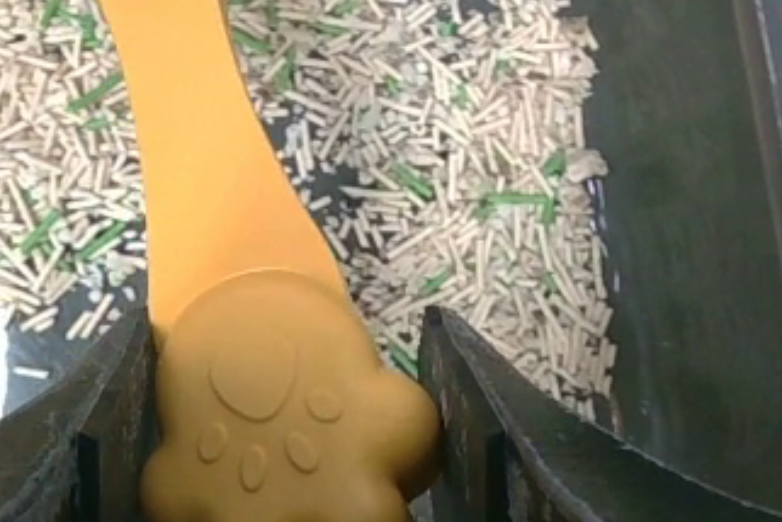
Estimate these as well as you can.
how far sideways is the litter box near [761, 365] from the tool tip 0.111 m right
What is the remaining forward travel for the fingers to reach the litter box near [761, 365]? 0.034 m
